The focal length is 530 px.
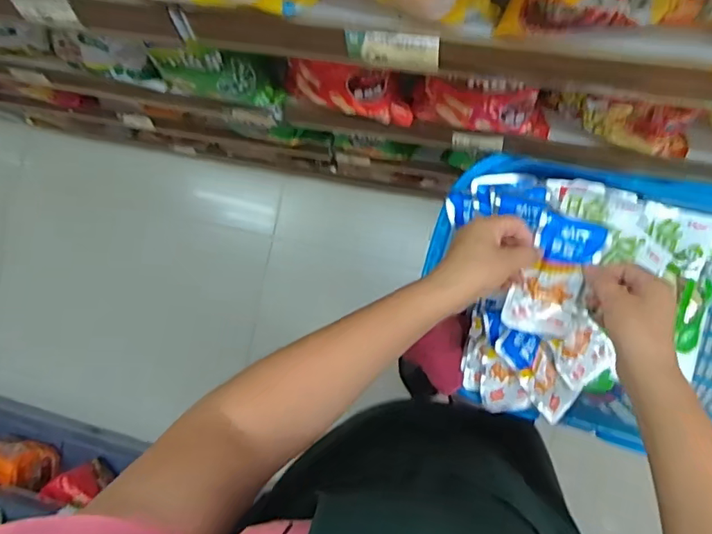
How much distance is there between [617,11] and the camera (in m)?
0.30

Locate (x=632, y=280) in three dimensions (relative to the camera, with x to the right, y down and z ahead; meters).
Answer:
(0.257, 0.013, 0.485)

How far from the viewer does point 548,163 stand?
0.62 metres

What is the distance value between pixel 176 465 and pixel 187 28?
1.100ft

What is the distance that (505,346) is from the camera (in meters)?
0.59

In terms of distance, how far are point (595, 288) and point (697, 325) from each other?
0.775 feet

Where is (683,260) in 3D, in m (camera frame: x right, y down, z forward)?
(0.392, -0.008, 0.623)

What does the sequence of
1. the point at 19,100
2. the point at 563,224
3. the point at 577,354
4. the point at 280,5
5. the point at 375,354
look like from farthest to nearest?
the point at 19,100 > the point at 577,354 > the point at 563,224 > the point at 375,354 > the point at 280,5

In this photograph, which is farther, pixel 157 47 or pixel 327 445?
pixel 327 445

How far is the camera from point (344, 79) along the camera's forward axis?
0.55m

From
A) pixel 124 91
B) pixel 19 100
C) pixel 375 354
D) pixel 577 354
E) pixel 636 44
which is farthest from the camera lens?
pixel 19 100

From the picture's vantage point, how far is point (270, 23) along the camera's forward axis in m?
0.40

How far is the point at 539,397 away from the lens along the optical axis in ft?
2.01

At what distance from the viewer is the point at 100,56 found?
0.66m

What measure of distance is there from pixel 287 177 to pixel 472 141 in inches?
27.75

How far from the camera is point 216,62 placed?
1.804 ft

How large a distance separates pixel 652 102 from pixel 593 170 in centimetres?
15.7

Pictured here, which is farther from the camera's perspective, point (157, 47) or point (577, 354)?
point (577, 354)

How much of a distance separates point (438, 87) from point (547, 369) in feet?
1.12

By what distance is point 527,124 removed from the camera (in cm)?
56.3

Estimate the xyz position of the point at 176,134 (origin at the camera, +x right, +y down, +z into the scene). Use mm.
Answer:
(-390, -289, 1167)

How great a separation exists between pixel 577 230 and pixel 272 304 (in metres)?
1.02

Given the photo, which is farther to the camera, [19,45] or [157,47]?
[19,45]
